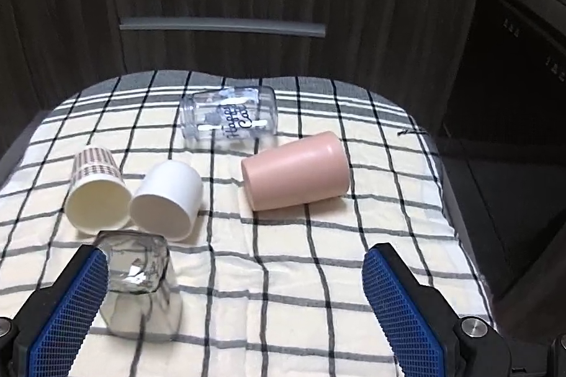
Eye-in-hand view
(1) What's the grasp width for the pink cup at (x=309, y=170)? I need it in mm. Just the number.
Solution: 65
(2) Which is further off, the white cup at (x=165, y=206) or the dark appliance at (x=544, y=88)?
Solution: dark appliance
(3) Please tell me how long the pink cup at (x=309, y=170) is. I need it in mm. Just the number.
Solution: 110
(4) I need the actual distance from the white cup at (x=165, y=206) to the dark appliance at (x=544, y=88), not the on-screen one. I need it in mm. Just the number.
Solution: 688
